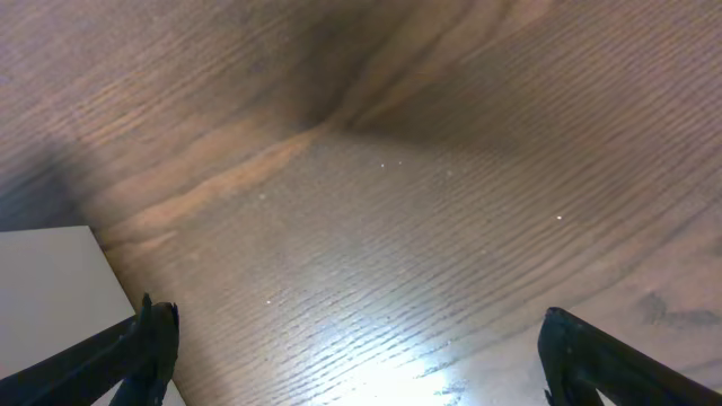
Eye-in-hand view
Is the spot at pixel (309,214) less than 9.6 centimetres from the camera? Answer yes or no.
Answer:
no
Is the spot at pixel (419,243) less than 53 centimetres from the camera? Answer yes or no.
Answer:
yes
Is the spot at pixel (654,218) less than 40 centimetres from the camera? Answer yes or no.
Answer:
yes
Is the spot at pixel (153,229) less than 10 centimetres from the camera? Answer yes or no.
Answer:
no
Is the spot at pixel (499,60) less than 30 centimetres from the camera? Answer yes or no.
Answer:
yes
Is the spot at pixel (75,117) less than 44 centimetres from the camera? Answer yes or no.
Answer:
yes
